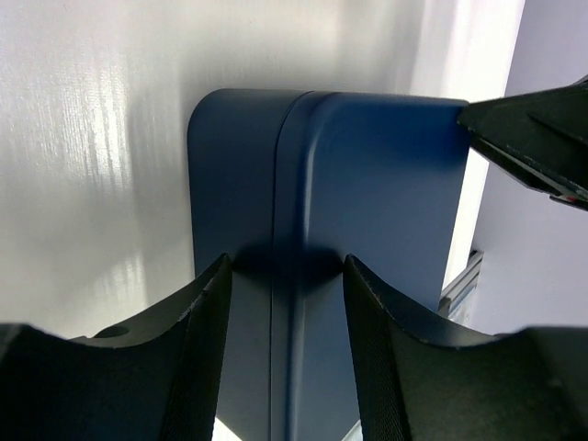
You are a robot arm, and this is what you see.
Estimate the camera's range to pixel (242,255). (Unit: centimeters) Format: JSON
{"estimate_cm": 14.2}
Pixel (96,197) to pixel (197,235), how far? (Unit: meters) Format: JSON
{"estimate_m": 0.045}
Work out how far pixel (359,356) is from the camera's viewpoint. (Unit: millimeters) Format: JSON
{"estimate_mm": 110}
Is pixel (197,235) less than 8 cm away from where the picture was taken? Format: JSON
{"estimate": false}
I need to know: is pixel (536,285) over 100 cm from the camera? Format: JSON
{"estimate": false}
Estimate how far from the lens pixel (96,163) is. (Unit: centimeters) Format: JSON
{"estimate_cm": 12.7}
